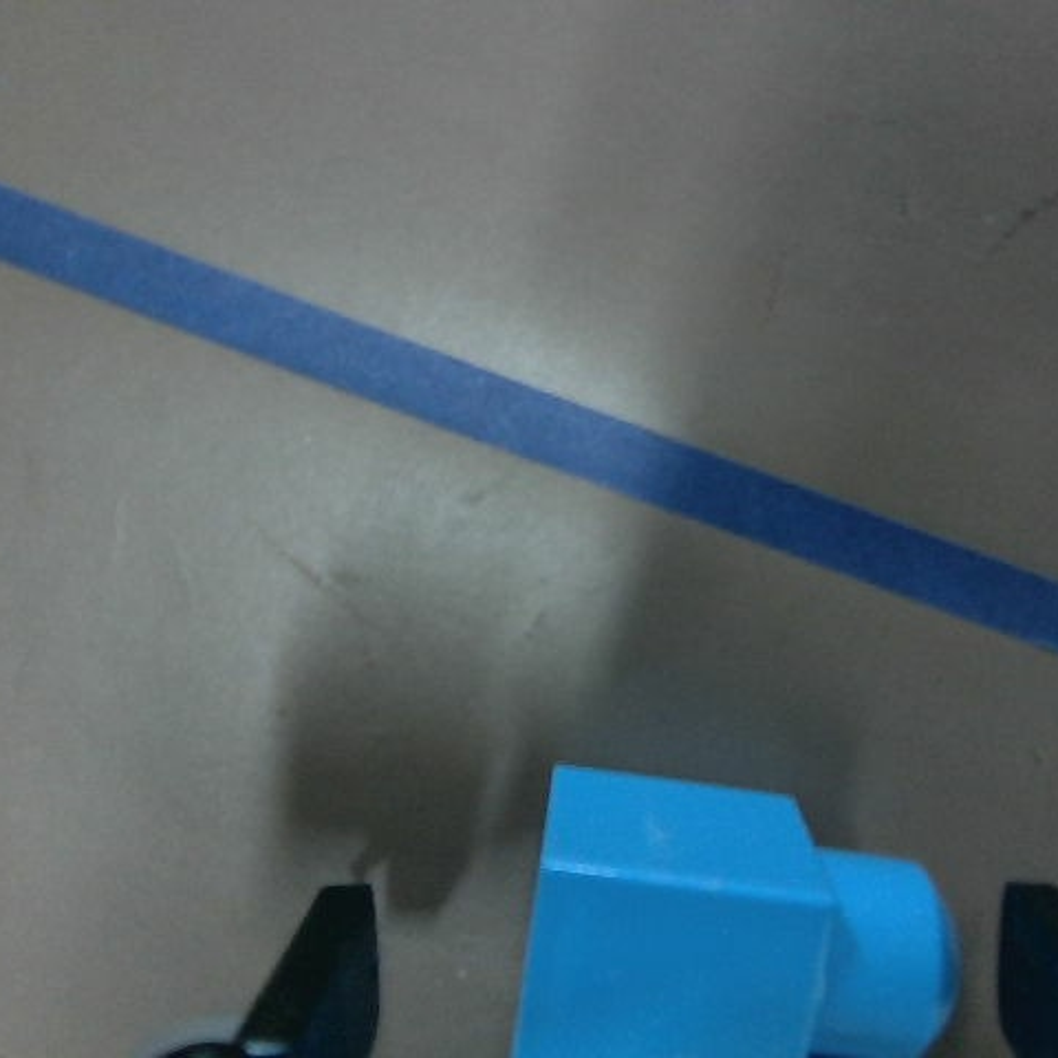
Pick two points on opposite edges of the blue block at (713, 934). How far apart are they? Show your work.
True size ≈ 5.6 cm
Opposite edges: (533, 910), (950, 967)
Apparent size = √((950 − 533)² + (967 − 910)²) = 421 px
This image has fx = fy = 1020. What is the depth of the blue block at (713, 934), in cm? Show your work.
Distance from the camera = focal length × true size / apparent size = 1020 × 5.6 / 421 = 13.6 cm
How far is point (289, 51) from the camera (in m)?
0.139
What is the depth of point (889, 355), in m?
0.146
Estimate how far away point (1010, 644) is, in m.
0.154
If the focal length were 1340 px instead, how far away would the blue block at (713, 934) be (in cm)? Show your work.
Distance from the camera = focal length × true size / apparent size = 1340 × 5.6 / 421 = 17.8 cm
